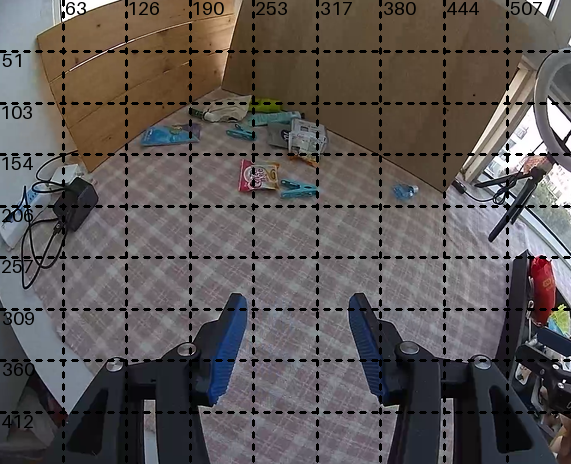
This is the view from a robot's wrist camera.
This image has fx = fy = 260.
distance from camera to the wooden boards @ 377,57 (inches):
13.8
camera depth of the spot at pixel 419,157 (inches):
16.6
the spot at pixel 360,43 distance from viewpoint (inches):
13.7
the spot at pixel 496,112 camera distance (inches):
14.2
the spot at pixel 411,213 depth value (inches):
15.3
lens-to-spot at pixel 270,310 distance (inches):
10.6
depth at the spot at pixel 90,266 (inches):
10.0
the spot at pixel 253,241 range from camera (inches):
12.4
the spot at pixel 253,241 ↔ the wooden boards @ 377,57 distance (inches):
14.8
